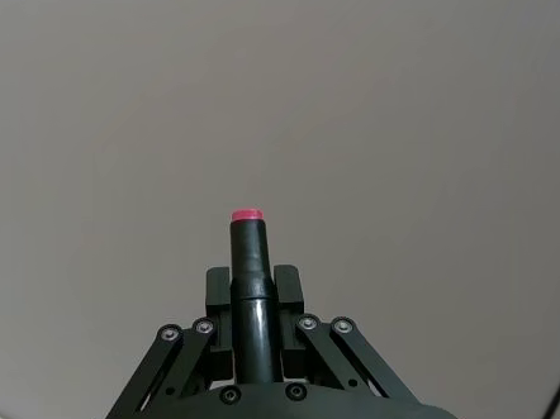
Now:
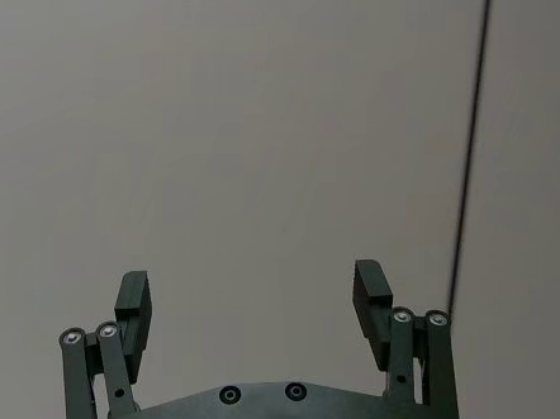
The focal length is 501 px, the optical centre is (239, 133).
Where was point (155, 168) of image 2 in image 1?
[255, 174]
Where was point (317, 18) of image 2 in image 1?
[483, 51]
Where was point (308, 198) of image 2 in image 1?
[415, 250]
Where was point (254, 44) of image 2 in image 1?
[396, 66]
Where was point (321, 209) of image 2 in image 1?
[427, 266]
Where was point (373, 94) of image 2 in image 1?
[529, 157]
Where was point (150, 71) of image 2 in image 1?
[271, 71]
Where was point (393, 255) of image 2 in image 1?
[498, 338]
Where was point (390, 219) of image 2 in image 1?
[507, 301]
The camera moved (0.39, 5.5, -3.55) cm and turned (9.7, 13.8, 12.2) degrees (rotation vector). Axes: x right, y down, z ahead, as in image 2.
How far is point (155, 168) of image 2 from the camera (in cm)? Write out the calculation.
In image 1: (255, 174)
Lens distortion: small
With the camera's turn undone = (255, 174) rotated by (-9.7, -13.8, -12.2) degrees = (150, 272)
Disparity in y = 272 - 168 = 104 px
Pixels from centre = 272 - 133 = 139 px
Depth = (focal length * move down - pixels from centre * move ahead) / disparity = (501 * 5.5 - 139 * (-3.55)) / 104 = (2755.5 - (-493.45)) / 104 = 3248.95 / 104 = 31.2 cm
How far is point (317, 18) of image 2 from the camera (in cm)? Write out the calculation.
In image 1: (483, 51)
Lens distortion: small
With the camera's turn undone = (483, 51) rotated by (-9.7, -13.8, -12.2) degrees = (333, 107)
Disparity in y = 107 - 18 = 89 px
Pixels from centre = 107 - 133 = -26 px
Depth = (focal length * move down - pixels from centre * move ahead) / disparity = (501 * 5.5 - (-26) * (-3.55)) / 89 = (2755.5 - 92.3) / 89 = 2663.2 / 89 = 29.9 cm
